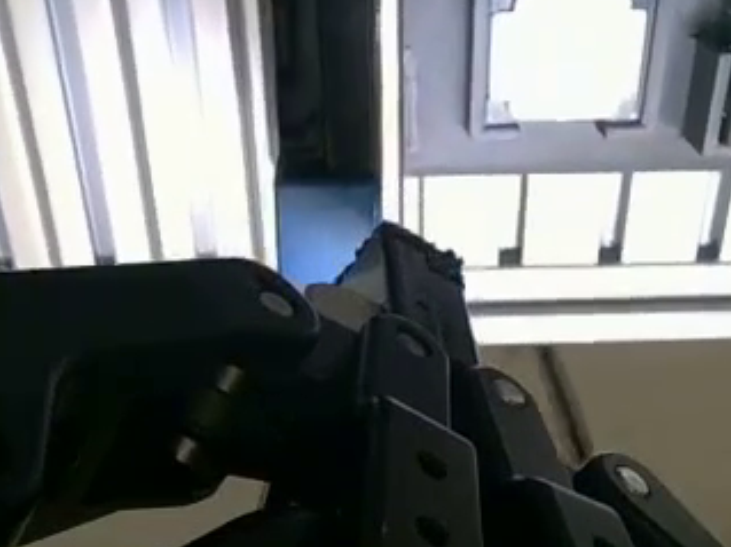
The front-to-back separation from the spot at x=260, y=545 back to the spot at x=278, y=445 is 2.8 cm.
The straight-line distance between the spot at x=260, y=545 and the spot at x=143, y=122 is 28.2 cm.
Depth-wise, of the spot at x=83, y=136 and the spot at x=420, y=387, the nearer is the spot at x=420, y=387.
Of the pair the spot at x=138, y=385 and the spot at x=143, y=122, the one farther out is the spot at x=143, y=122.
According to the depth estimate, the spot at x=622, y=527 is 9.8 cm from the camera.
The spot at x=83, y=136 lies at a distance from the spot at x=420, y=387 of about 26.9 cm.
